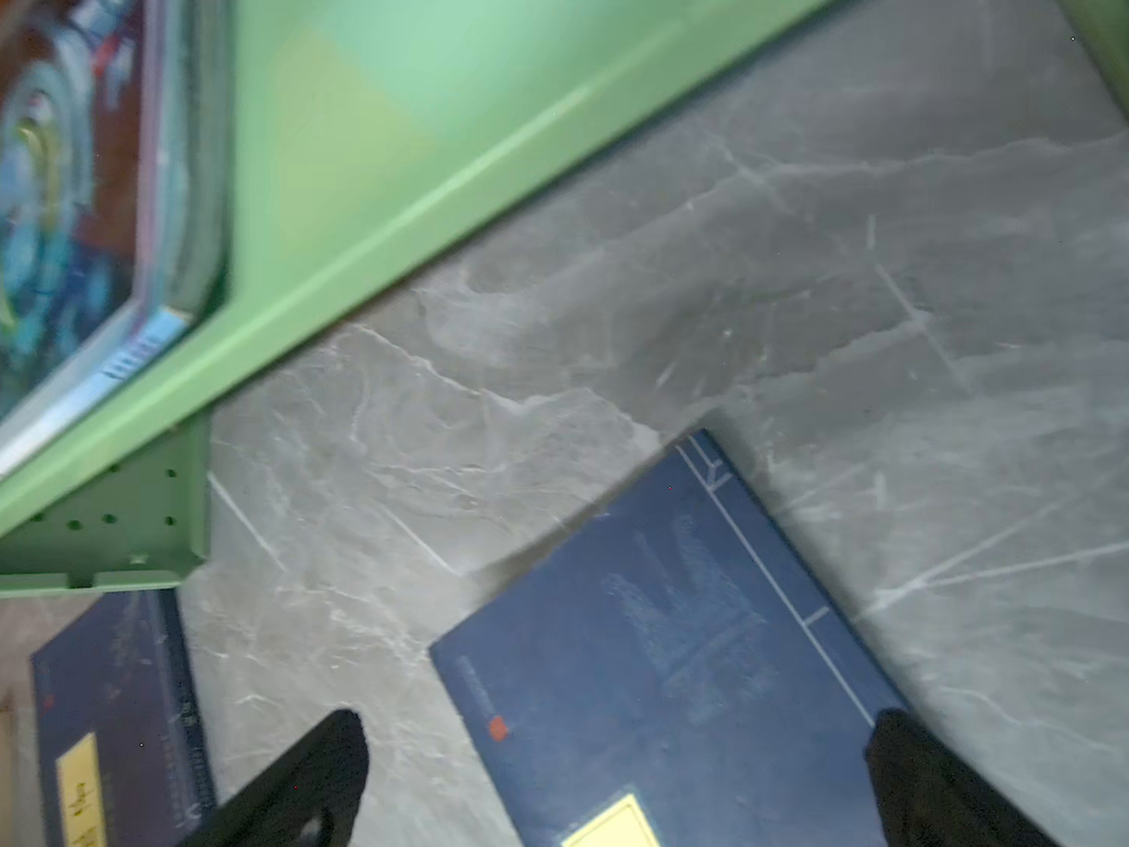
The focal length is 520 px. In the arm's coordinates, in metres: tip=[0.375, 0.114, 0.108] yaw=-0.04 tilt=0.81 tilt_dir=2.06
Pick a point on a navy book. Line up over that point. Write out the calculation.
Navy book: at (669, 693)
Spot straight below the gripper: (736, 653)
Offset right in the picture ≈ -0.024 m
Offset up in the picture ≈ -0.013 m
Picture right, in the arm's axes = (cos(yaw), sin(yaw)) = (cos(-0.04), sin(-0.04)) = (0.999, -0.040)
Picture up, in the arm's axes = (-sin(yaw), cos(yaw)) = (0.040, 0.999)
Move = offset right · picture right + offset up · picture up = -0.024 · (0.999, -0.040) + (-0.013) · (0.040, 0.999) = (-0.024, -0.012) m
New position = tip + move = (0.375, 0.114) + (-0.024, -0.012) = (0.351, 0.102) m
Length of the move = √((-0.024)² + (-0.012)²) = 0.027 m
Lined up to begin with (within 0.02 m)? 0.027 ≥ 0.02, so no
